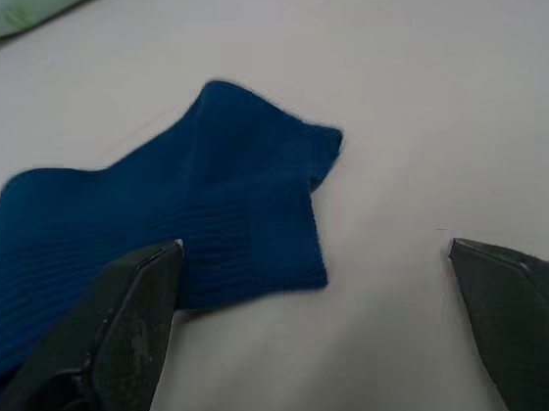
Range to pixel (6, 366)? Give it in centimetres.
8.3 cm, roughly.

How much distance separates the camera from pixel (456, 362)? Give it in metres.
Pixel (456, 362) sits about 0.090 m away.

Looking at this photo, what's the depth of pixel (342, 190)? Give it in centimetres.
Depth: 12.9 cm.

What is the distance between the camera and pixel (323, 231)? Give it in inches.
Estimated at 4.7 in.

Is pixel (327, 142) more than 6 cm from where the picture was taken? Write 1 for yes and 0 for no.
1

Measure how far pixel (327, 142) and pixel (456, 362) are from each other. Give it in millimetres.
Around 77 mm.

